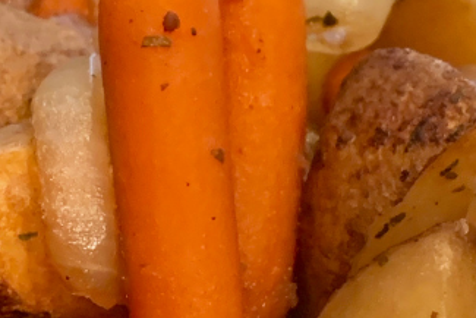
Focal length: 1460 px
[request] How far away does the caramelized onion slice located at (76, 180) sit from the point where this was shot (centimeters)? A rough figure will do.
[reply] 17 cm
